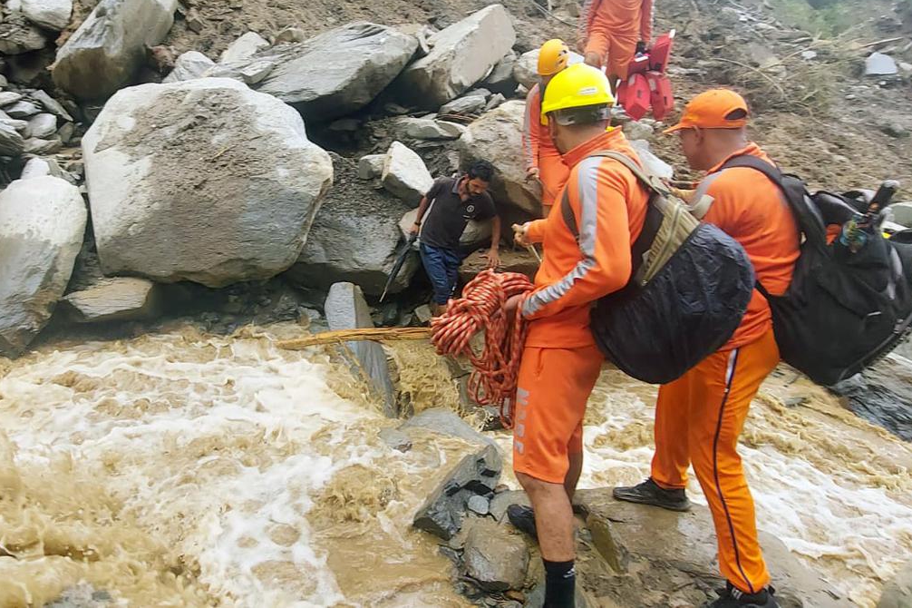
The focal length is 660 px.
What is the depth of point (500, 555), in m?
2.691
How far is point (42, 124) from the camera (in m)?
6.051
